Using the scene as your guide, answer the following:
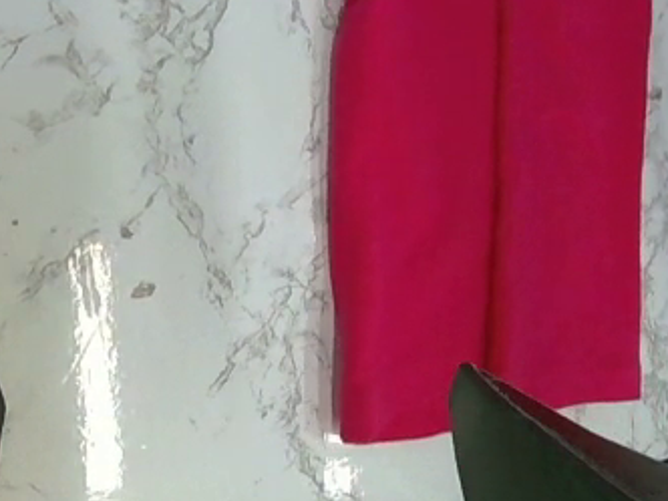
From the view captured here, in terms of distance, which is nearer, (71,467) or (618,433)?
(71,467)

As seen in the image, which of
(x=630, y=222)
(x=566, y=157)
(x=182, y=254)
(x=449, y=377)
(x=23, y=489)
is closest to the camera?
(x=23, y=489)

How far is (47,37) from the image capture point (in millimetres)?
292

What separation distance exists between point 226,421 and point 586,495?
0.864 ft

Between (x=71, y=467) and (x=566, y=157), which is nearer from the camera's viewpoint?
(x=71, y=467)

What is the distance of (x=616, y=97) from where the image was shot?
18.51 inches

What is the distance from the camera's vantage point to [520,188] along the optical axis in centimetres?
42.8

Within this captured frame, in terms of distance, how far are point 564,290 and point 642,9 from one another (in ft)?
0.547

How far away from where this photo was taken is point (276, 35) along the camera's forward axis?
34.9cm

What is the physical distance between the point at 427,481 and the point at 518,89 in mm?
208

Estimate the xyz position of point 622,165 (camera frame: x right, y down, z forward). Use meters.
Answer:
(0.163, -0.047, 0.476)

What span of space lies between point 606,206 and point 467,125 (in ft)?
0.374

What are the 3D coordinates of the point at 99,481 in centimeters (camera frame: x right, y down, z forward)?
(-9.6, 9.5, 31.1)

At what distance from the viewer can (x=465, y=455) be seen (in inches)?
5.67

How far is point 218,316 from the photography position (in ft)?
1.111

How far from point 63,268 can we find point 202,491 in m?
0.117

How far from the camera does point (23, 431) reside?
0.958 feet

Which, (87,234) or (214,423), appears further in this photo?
(214,423)

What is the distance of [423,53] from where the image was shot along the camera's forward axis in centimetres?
38.6

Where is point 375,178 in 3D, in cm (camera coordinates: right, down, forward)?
(1.8, -3.3, 37.2)

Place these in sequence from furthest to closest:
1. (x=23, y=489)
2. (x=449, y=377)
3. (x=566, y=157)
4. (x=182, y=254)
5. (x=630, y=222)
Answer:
(x=630, y=222) → (x=566, y=157) → (x=449, y=377) → (x=182, y=254) → (x=23, y=489)

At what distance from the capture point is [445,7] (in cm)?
39.3

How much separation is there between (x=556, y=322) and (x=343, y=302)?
0.469 feet
